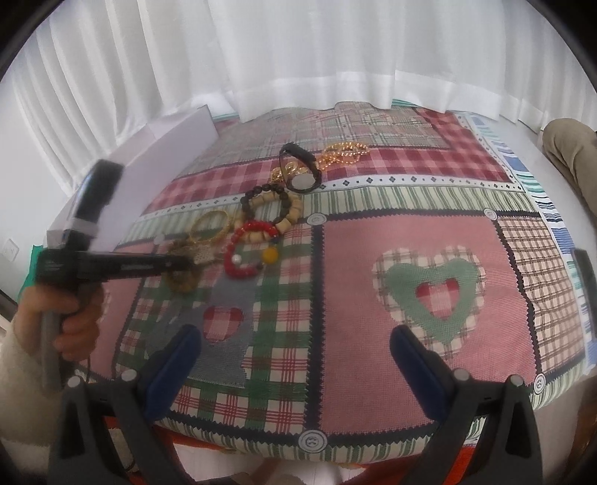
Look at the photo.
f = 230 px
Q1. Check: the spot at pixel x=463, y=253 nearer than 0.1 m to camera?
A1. No

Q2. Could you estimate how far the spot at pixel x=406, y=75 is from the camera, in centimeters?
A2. Its depth is about 37.5 cm.

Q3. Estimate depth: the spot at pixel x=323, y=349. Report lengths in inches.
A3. Depth: 7.3 in.

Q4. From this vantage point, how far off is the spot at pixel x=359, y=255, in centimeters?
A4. The spot at pixel x=359, y=255 sits about 23.0 cm away.

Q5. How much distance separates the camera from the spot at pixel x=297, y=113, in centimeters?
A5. Maybe 47.4 cm.

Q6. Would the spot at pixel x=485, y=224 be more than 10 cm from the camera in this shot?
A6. Yes

